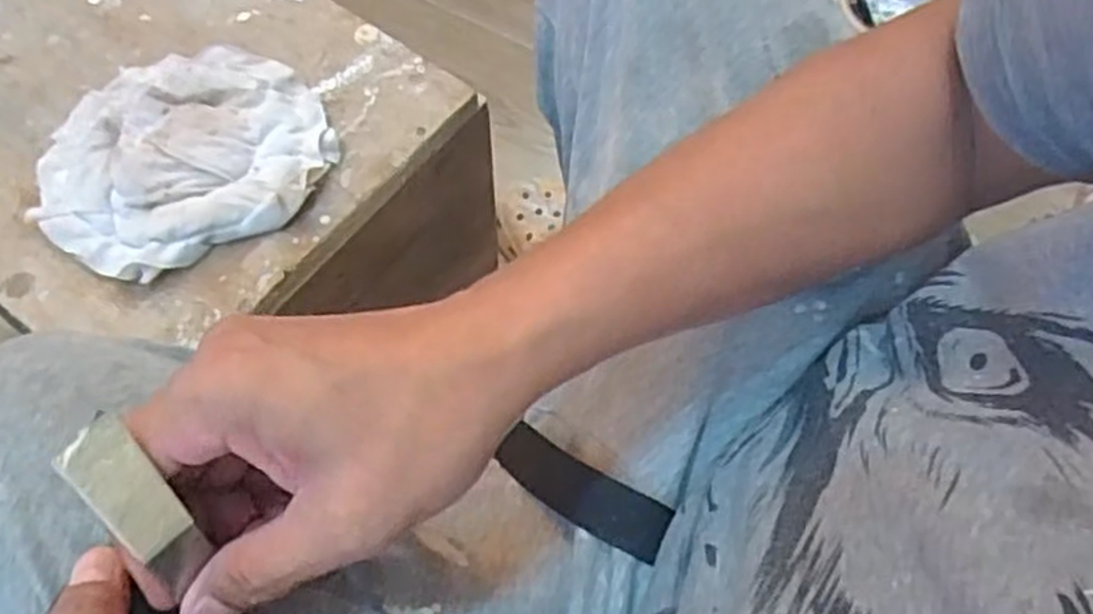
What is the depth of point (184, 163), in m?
0.540
